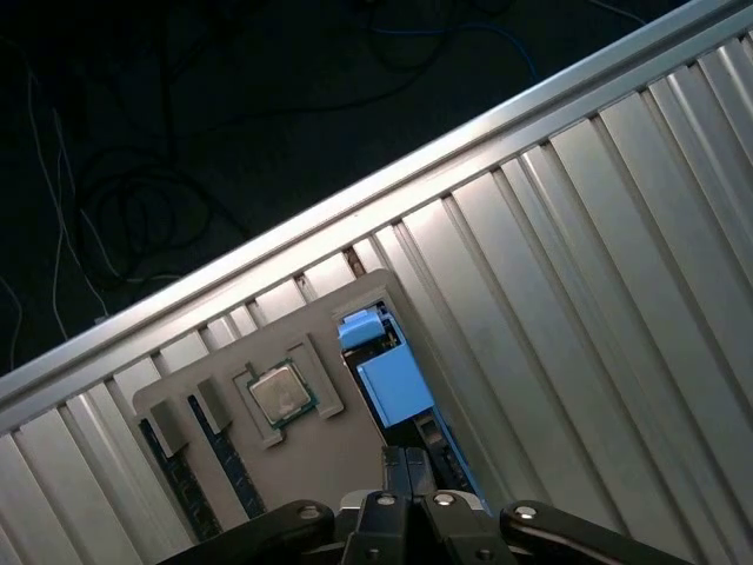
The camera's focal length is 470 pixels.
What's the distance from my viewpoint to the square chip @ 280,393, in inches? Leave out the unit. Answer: 12.4
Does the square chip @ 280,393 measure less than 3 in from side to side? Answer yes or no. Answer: Yes
